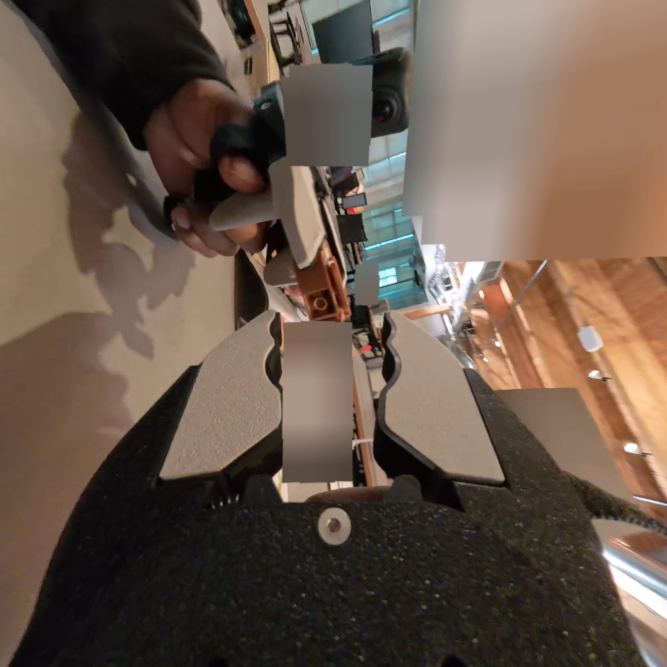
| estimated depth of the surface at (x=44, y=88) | 0.5 feet |
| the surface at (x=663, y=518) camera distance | 9.7 feet |
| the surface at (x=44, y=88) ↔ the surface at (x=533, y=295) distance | 18.1 feet |
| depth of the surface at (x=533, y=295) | 14.7 feet |
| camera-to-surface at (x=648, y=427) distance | 8.5 feet |
